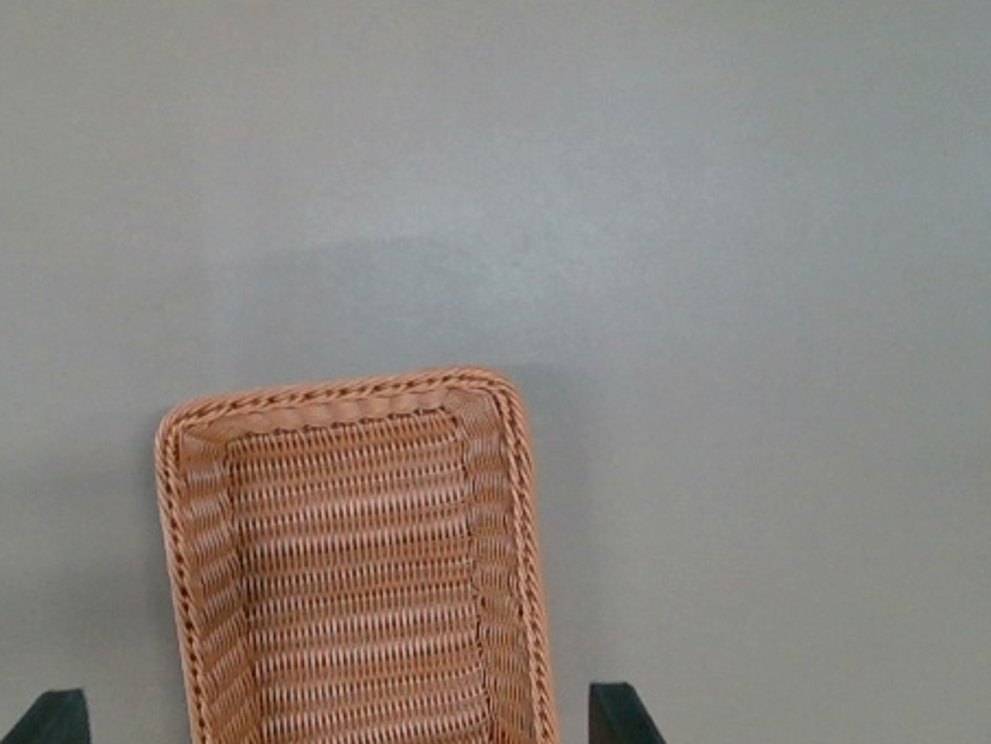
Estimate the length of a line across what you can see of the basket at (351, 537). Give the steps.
Physical size ≈ 24.1 cm
Edge pixels: (182, 650), (543, 604)
Apparent size = √((543 - 182)² + (650 - 604)²) = 364 px
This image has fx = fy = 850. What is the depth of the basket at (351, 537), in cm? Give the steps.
Depth = focal length × physical size / apparent size = 850 × 24.1 / 364 = 56.3 cm
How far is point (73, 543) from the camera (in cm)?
61.2
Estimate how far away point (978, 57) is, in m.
0.606
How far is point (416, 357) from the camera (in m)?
0.610
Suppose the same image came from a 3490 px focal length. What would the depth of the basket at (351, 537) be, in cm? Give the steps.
Depth = focal length × physical size / apparent size = 3490 × 24.1 / 364 = 231.1 cm
